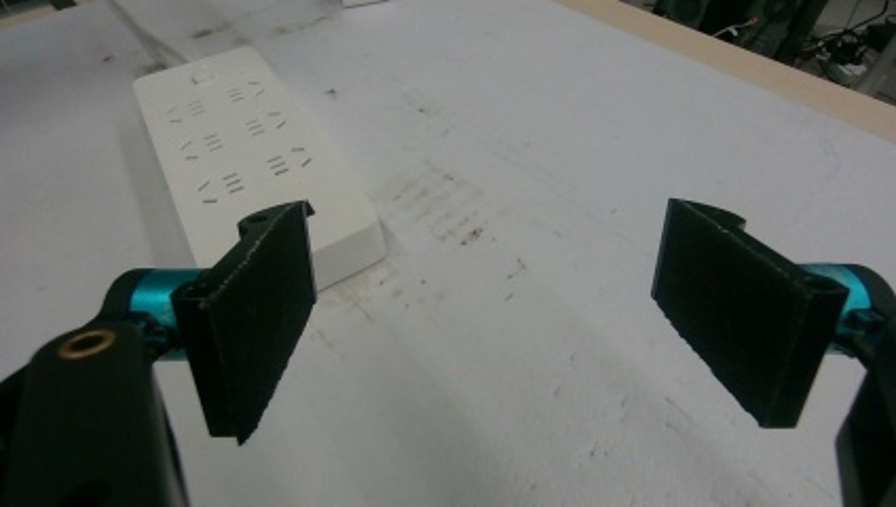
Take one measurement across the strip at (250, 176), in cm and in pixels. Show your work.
Physical span ≈ 8.7 cm
Edges: (173, 205), (330, 147)
Span in the image = √((330 − 173)² + (205 − 147)²) = 167 px
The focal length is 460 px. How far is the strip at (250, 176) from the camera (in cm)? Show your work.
Depth = focal length × physical span ÷ span in the image = 460 × 8.7 ÷ 167 = 24.0 cm
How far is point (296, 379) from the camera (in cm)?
20.7
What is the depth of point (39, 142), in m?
0.32
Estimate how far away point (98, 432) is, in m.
0.05
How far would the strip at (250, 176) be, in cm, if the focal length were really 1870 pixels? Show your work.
Depth = focal length × physical span ÷ span in the image = 1870 × 8.7 ÷ 167 = 97.4 cm
